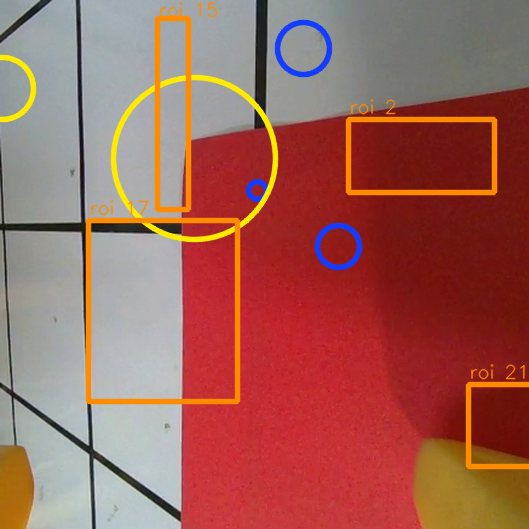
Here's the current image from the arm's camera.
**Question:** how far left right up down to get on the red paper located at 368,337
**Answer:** Right by 3.3 cm; up by 1.6 cm.

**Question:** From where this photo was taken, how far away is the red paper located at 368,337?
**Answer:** 10.6 cm.

